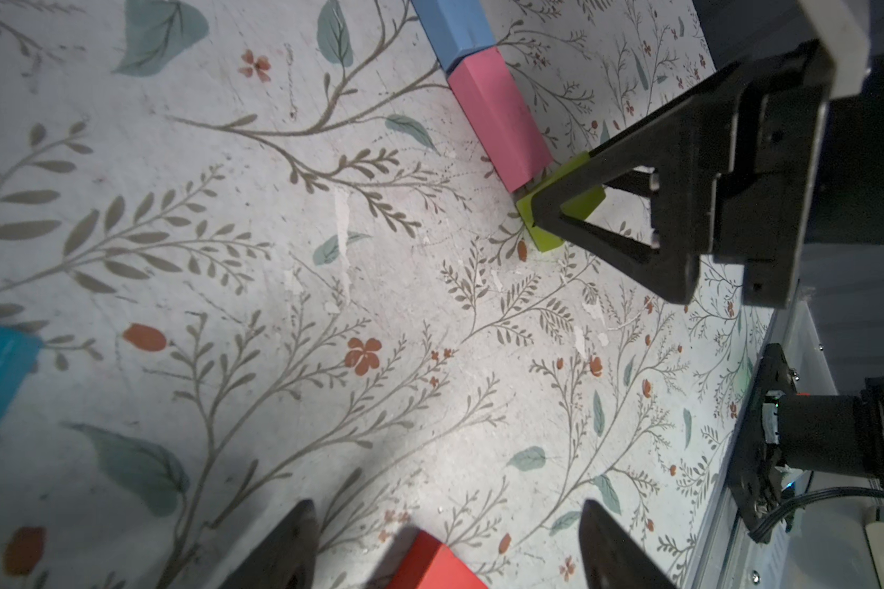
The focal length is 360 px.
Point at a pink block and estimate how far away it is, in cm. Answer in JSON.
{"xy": [481, 82], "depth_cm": 16.8}
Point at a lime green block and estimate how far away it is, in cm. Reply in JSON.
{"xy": [548, 241], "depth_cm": 19.3}
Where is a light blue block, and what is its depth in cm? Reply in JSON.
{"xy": [453, 36], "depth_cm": 16.3}
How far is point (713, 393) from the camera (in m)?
0.30
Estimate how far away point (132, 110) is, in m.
0.10
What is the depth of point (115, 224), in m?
0.10
